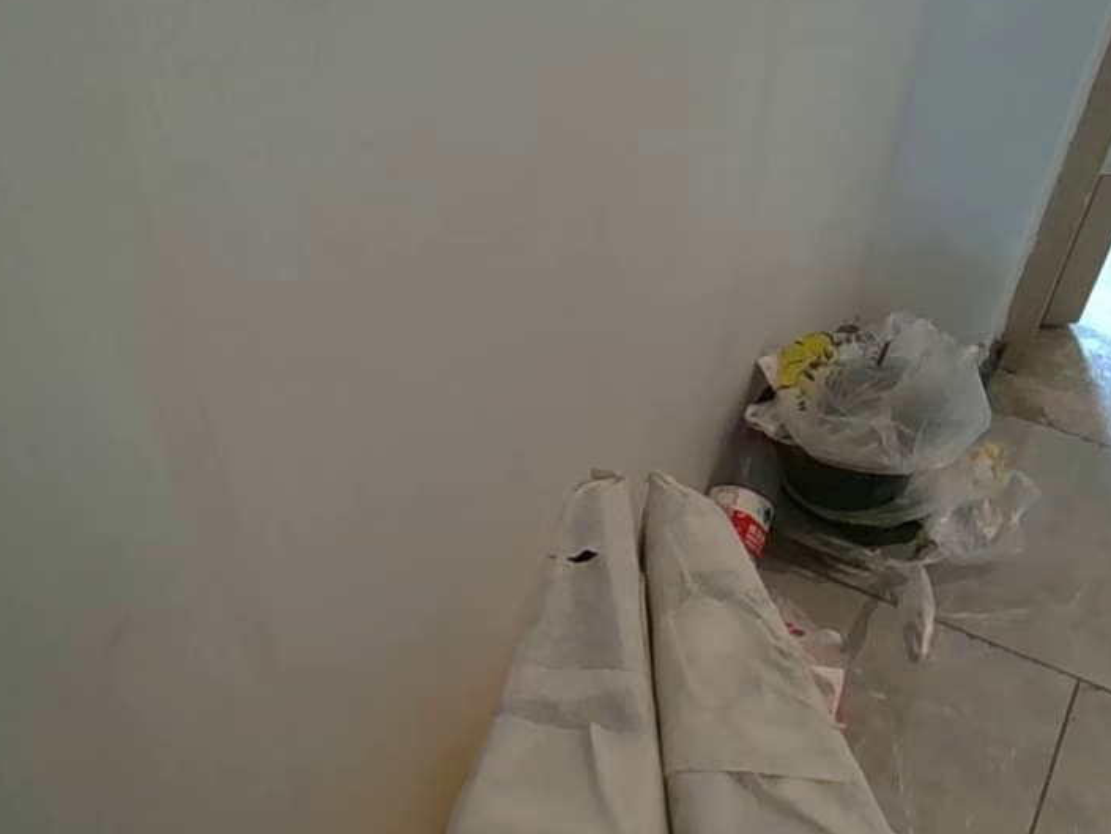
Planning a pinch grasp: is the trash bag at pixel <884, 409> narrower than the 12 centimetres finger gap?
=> nope
